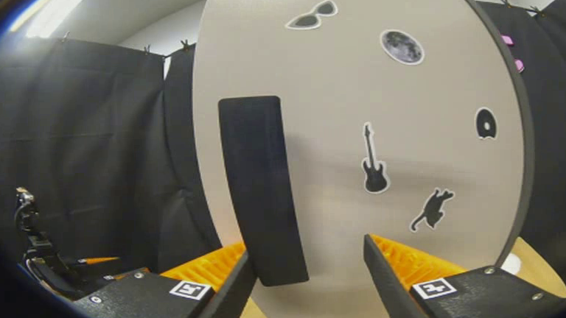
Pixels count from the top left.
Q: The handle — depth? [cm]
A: 11.5 centimetres.
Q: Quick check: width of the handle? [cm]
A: 3.3 centimetres.
